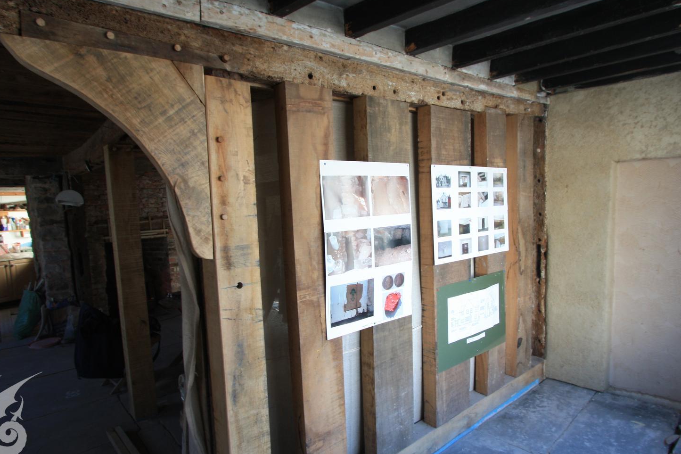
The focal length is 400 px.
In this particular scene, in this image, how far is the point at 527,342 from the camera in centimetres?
352

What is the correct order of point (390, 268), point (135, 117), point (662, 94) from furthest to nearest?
point (662, 94)
point (390, 268)
point (135, 117)

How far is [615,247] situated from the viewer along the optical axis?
3.41 m

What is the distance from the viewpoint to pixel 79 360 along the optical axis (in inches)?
146

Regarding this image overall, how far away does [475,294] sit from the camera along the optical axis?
116 inches

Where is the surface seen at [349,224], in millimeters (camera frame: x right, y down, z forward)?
(54, -12, 2100)

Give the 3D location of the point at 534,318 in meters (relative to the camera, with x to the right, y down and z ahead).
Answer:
(1.91, 0.90, 3.80)

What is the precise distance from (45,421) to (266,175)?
10.6 feet

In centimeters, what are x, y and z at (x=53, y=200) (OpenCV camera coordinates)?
(-437, -39, 627)

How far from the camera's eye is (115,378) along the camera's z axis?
13.8 feet

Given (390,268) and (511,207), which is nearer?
(390,268)

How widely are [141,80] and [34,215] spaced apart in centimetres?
613

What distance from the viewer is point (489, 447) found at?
273cm

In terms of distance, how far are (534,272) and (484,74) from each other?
1.92 m

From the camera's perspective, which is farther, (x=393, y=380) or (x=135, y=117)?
(x=393, y=380)

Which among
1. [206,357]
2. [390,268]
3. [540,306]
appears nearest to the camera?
[206,357]

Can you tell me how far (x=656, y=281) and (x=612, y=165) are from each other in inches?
41.0

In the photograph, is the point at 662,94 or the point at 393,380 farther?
the point at 662,94

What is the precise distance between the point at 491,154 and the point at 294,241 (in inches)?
74.3

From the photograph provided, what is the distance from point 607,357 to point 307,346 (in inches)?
120

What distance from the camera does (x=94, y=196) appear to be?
21.4 feet

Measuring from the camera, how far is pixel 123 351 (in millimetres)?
3862

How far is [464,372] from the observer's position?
2882 millimetres
